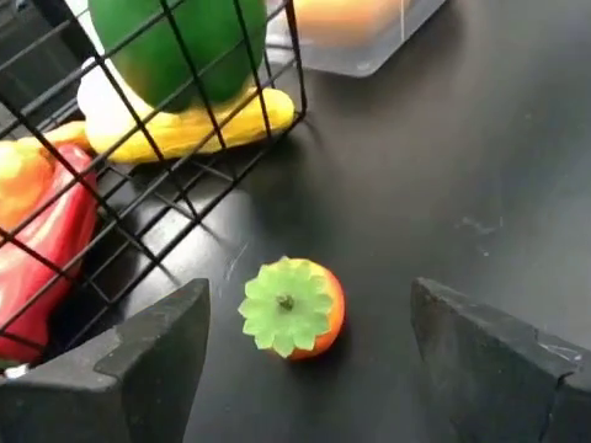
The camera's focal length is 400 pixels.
How far must you still advance to be level with the small orange fruit located at (292, 307)? -> 0.5 inches
Tell me if the tool tip is pointed at the small orange fruit located at (292, 307) with no more than 1.2 inches of miss. (yes/no) -> yes
